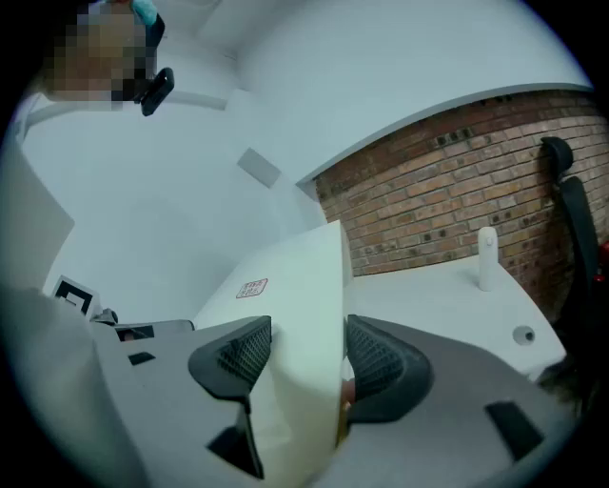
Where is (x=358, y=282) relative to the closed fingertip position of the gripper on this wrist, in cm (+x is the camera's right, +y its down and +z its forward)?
(32.6, 17.3, 73.1)

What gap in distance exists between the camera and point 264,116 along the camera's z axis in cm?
72.4

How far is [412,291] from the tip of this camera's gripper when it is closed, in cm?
67.2

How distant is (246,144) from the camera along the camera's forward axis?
2.409ft

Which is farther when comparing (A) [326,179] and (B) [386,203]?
(A) [326,179]

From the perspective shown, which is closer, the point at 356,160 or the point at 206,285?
the point at 206,285

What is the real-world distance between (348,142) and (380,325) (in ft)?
2.398

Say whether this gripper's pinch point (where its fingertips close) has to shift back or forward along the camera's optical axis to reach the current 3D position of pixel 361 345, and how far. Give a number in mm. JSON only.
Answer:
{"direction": "back", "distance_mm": 20}

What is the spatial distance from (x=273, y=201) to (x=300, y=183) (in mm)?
197

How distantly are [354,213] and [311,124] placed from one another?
0.540 metres

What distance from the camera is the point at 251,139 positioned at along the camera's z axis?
0.743 meters

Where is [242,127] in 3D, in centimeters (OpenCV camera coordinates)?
(-43.1, -79.9, 76.1)

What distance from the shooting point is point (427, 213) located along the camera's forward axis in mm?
578

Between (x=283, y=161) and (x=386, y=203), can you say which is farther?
(x=283, y=161)

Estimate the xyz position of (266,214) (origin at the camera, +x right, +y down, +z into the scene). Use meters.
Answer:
(-0.228, -0.179, 0.810)

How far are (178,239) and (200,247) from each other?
0.319ft

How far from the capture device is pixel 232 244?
64.3 cm

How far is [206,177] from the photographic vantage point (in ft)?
1.973

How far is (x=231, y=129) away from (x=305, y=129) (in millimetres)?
513

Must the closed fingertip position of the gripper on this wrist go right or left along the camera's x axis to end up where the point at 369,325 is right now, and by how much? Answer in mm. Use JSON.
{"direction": "right", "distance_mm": 52}

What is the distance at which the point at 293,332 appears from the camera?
0.113 m

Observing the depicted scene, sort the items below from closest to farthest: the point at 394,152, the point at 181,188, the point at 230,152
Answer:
the point at 181,188
the point at 394,152
the point at 230,152

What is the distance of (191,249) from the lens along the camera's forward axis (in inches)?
19.94

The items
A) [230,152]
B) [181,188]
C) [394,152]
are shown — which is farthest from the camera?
[230,152]

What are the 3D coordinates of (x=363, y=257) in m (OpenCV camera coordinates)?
(0.355, 0.075, 0.846)

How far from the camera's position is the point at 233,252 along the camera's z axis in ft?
2.098

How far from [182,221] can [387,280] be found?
3.398 ft
